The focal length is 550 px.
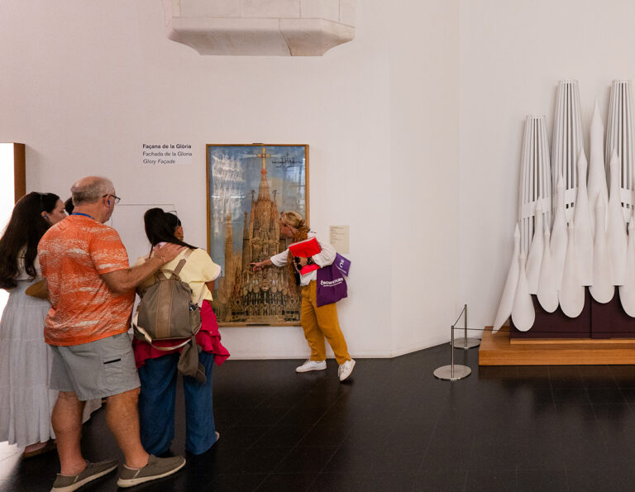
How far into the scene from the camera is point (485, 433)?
3922 mm

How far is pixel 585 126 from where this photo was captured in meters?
6.46

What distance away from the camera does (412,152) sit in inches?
245

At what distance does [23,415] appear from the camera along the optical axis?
11.9 feet

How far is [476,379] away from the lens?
207 inches

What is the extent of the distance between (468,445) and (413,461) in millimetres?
472

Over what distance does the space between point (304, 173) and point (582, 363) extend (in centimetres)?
352

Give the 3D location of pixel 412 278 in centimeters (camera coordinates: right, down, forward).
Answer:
(110, 37, 628)

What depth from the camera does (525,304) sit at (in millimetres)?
5832

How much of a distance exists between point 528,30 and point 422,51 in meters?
1.44

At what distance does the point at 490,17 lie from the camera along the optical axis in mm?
6691

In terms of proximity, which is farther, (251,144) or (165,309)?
(251,144)

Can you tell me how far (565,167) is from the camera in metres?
6.07

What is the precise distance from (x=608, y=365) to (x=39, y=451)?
5218 millimetres

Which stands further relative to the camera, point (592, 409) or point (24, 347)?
point (592, 409)

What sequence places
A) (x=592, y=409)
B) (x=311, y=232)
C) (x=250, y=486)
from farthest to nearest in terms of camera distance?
(x=311, y=232) → (x=592, y=409) → (x=250, y=486)

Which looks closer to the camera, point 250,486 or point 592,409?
point 250,486

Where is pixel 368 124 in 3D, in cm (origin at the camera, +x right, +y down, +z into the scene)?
(55, -132, 594)

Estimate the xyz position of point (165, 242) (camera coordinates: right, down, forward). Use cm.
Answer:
(-96, -2, 346)

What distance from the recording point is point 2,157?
5805mm

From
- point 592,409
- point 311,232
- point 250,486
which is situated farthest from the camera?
point 311,232

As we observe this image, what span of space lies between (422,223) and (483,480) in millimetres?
3554

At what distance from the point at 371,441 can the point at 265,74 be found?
395 centimetres
